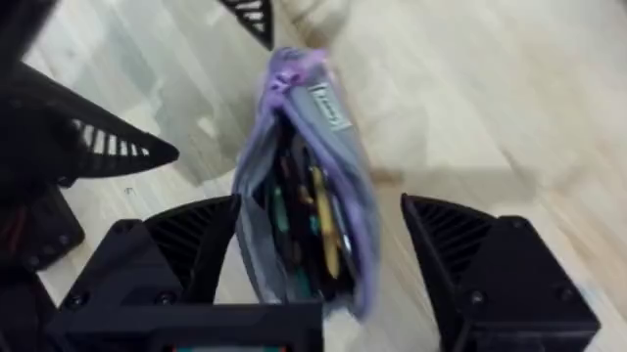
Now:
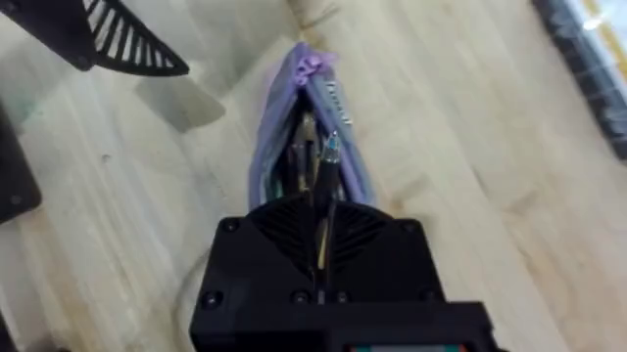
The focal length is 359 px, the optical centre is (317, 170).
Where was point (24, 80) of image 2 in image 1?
hidden
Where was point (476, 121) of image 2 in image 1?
[498, 92]
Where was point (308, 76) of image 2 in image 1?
[283, 92]
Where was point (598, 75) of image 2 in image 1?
out of view
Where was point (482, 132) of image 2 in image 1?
[507, 103]
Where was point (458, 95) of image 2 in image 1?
[472, 65]
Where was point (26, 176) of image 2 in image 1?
[68, 217]
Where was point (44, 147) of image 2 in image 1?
[78, 188]
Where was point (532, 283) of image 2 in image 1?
[586, 268]
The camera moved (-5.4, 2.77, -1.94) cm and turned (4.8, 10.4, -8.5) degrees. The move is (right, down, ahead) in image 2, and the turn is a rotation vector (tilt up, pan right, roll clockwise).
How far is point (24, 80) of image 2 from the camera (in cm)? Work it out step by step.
Match in image 1: hidden, so can't triangulate
Depth by eye ~ 34.0 cm
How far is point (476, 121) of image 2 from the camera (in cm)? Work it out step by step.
Match in image 1: (498, 92)
Lens distortion: small
Without the rotation = (498, 92) rotated by (-4.8, -10.4, 8.5) degrees = (427, 148)
Disparity in x = 427 - 476 = -49 px
Pixels from centre = 427 - 317 = 110 px
Depth = (focal length * move right - pixels from centre * move ahead) / disparity = (359 * (-5.4) - 110 * (-1.94)) / (-49) = (-1938.6 - (-213.4)) / (-49) = -1725.2 / (-49) = 35.2 cm
